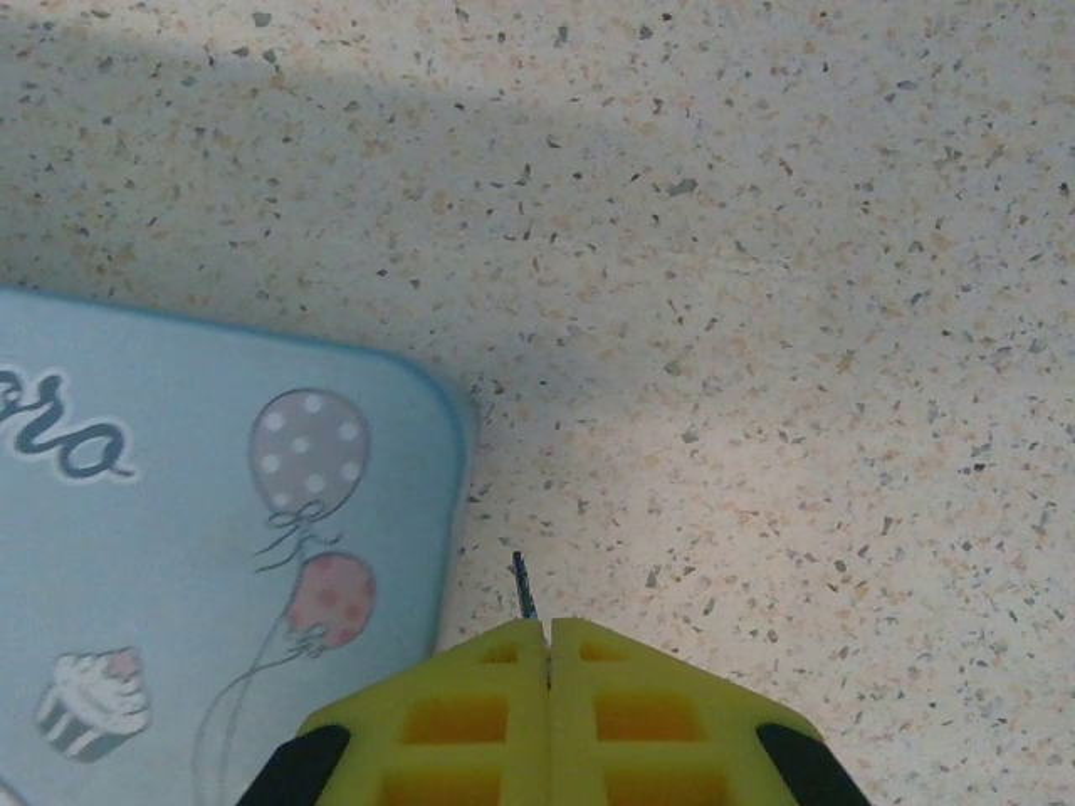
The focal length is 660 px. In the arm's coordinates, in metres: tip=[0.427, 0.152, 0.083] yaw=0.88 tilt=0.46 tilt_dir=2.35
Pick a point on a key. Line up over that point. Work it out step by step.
Key: at (523, 588)
Going straight down, the gripper lands at: (535, 551)
Error right in the image: about -0.003 m
Error up in the image: about -0.008 m
Image right, in the arm's axes = (cos(yaw), sin(yaw)) = (cos(0.88), sin(0.88)) = (0.637, 0.771)
Image up, in the arm's axes = (-sin(yaw), cos(yaw)) = (-0.771, 0.637)
Move = error right * image right + error up * image up = -0.003 * (0.637, 0.771) + (-0.008) * (-0.771, 0.637) = (0.004, -0.007) m
Target = tip + move = (0.427, 0.152) + (0.004, -0.007) = (0.431, 0.145) m
Distance to move = sqrt(0.004^2 + (-0.007)^2) = 0.008 m
Lined up before the move (within 0.02 m)? 0.008 < 0.02, so yes
